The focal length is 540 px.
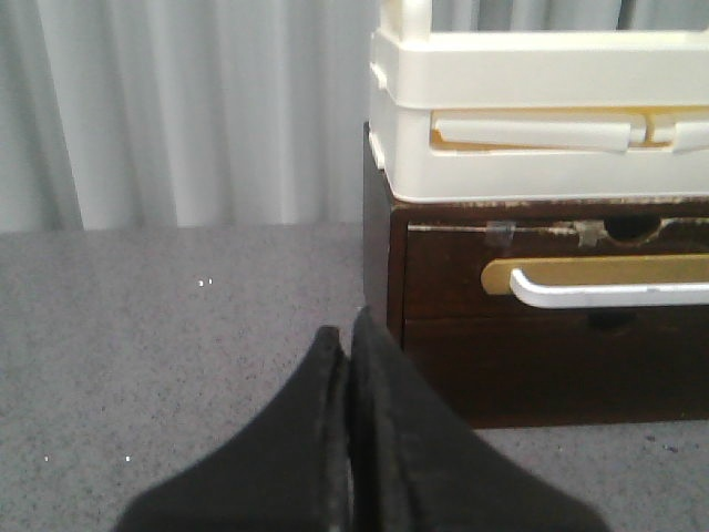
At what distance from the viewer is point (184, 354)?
57.0cm

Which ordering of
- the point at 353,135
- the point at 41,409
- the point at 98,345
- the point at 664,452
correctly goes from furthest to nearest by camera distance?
the point at 353,135 → the point at 98,345 → the point at 41,409 → the point at 664,452

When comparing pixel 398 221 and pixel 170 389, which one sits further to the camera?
pixel 170 389

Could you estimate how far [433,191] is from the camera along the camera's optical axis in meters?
0.373

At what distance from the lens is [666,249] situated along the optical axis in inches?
15.49

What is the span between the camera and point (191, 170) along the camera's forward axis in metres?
0.818

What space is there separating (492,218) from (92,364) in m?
0.430

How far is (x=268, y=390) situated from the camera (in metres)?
0.518

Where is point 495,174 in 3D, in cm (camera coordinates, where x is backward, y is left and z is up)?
(-37.0, -9.5, 4.5)

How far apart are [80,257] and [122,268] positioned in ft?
0.264

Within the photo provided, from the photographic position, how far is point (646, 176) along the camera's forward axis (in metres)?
0.376

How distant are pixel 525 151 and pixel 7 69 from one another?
2.348ft

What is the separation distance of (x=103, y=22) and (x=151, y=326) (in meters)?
0.410

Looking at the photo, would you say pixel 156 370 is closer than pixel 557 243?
No

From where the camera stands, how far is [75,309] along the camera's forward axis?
0.650 m

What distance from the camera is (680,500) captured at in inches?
15.83

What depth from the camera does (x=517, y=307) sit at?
0.409 m

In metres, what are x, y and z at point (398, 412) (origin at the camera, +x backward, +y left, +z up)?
(-0.075, -0.006, -0.024)

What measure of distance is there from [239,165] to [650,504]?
2.132 ft

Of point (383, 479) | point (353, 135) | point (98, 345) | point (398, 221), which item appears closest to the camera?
point (383, 479)

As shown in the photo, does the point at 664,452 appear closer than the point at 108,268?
Yes

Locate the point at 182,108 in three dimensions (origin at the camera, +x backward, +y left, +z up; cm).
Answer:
(-77.3, 24.5, 18.9)

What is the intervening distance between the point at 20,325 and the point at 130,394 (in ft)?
0.663
